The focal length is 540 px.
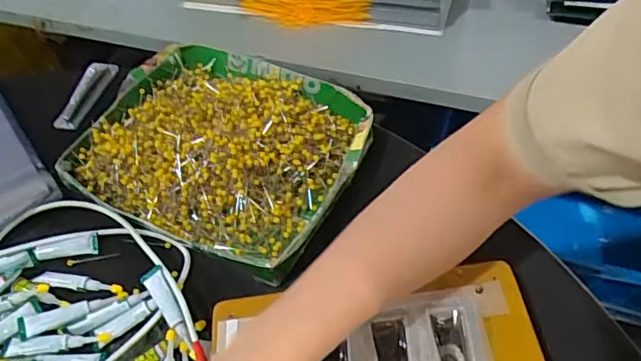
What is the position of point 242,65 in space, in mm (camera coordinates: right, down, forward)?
(-86, -128, 602)

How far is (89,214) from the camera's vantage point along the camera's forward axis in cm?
51.8

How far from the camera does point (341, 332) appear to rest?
0.323 metres

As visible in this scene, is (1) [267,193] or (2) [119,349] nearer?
(2) [119,349]

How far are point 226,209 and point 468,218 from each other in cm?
24.1

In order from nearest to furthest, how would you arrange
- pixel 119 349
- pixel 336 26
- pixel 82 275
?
1. pixel 119 349
2. pixel 82 275
3. pixel 336 26

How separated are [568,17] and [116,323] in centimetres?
58.5

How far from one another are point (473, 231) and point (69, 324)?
33.2cm

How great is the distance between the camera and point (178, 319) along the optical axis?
1.414 ft

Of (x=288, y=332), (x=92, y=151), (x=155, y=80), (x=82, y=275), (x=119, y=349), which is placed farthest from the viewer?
(x=155, y=80)

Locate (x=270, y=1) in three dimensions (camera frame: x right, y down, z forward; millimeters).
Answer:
(-63, -226, 686)

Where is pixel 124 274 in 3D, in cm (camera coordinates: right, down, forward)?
(-17.3, 8.3, 48.2)

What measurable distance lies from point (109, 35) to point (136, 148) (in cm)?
28.4

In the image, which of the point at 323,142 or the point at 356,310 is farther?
the point at 323,142

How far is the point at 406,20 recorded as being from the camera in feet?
2.140

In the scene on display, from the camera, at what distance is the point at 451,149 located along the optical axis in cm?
33.8

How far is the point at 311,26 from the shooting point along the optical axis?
0.692m

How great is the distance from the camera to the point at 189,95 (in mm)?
581

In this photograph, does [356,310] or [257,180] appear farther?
[257,180]

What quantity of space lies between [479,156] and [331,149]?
0.210 metres

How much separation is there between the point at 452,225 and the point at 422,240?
0.023 m

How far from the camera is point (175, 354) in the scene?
426 millimetres

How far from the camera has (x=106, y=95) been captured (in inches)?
26.62
